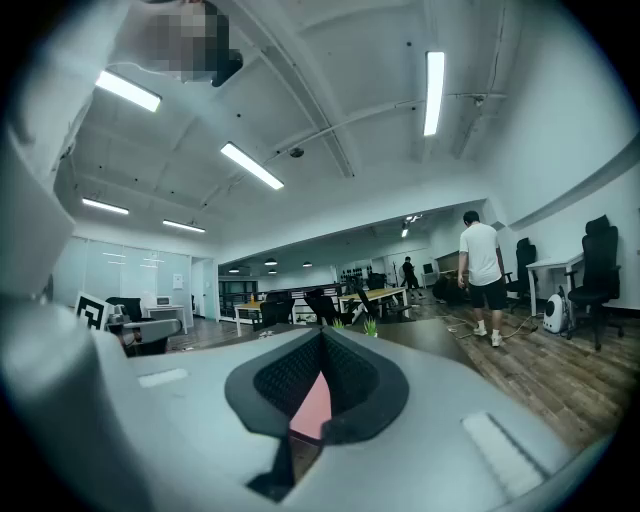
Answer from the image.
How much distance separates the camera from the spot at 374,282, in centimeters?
369.3 cm
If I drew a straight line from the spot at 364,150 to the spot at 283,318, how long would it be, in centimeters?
337.3 cm
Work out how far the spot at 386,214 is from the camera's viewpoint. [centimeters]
276.2 cm
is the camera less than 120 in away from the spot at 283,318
yes
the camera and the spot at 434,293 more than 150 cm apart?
yes
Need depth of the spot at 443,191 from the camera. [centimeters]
231.0 cm
